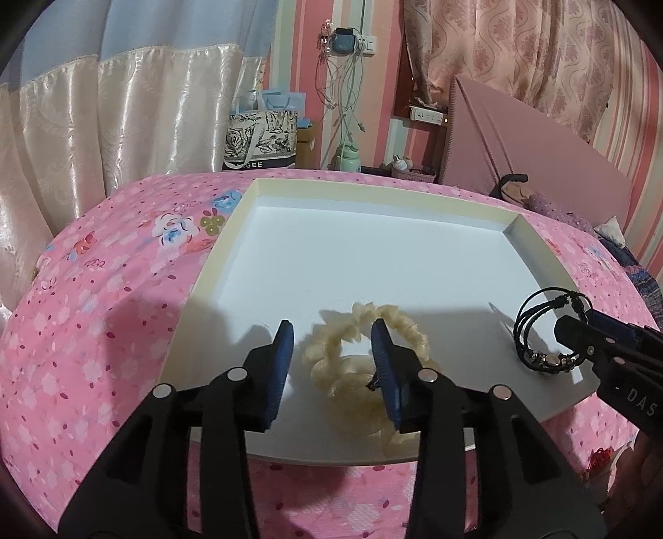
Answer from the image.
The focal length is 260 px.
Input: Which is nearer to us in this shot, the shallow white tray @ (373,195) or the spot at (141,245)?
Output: the spot at (141,245)
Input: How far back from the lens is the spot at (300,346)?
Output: ~15.1 centimetres
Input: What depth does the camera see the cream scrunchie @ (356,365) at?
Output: ~12.6 centimetres
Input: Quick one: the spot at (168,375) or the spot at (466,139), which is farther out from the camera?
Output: the spot at (466,139)
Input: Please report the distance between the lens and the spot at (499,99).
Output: ~77.3 centimetres
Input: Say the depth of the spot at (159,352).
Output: ~13.0 centimetres
